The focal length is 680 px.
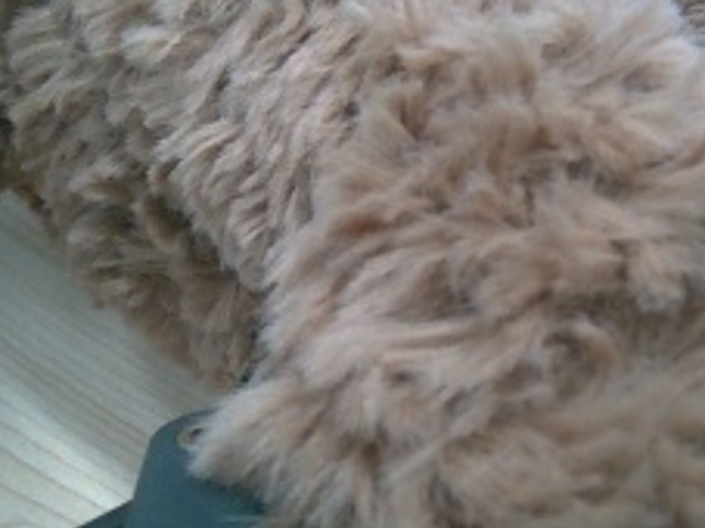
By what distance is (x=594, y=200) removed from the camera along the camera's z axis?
0.213 ft

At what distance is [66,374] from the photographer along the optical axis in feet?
0.611

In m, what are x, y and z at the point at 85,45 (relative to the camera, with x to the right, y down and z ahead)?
(-0.040, -0.033, 0.108)

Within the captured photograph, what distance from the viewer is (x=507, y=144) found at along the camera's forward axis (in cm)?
6.9

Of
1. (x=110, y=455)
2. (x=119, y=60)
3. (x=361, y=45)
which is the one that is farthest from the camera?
(x=110, y=455)

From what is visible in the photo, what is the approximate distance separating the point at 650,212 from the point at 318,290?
3.4 centimetres

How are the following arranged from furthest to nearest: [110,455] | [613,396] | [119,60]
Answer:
[110,455] > [119,60] > [613,396]

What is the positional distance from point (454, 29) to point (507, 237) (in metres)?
0.027

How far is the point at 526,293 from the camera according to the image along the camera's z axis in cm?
6.3

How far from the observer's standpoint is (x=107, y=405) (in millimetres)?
175

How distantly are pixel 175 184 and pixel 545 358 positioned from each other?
0.058m

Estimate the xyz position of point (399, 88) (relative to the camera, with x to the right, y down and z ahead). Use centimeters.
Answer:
(0.5, -1.9, 7.5)

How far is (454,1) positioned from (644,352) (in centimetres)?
4.6

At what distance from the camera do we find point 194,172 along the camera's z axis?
90 mm

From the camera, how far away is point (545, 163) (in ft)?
0.223

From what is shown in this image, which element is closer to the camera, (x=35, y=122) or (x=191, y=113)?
(x=191, y=113)

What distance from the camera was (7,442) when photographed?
0.172 m

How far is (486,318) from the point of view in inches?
2.49

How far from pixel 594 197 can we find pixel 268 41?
0.152 feet

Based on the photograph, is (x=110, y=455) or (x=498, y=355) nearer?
(x=498, y=355)

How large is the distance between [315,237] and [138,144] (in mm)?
42

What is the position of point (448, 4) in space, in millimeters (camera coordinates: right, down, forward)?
(12, -31, 80)
